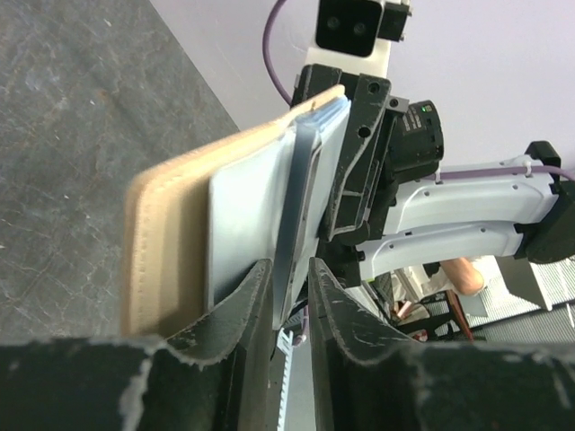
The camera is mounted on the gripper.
depth to the spot at pixel (x=197, y=127) = 22.4 in
measured depth of the spot at pixel (x=362, y=29) = 10.2 in
distance camera to the spot at pixel (x=304, y=254) = 7.0 in
the spot at pixel (x=423, y=216) distance from lens = 16.1 in
